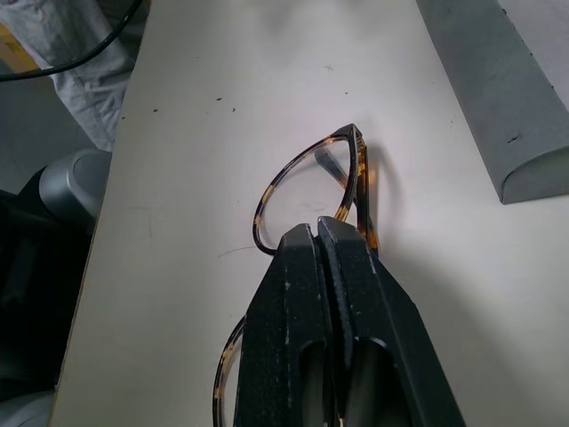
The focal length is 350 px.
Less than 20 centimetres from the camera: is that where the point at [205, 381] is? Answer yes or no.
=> yes
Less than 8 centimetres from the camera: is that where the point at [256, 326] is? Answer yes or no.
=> yes
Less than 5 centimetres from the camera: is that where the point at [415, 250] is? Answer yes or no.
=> no
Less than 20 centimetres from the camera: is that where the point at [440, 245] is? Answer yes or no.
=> yes
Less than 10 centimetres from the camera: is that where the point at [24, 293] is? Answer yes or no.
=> no
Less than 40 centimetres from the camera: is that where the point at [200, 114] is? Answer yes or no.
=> yes
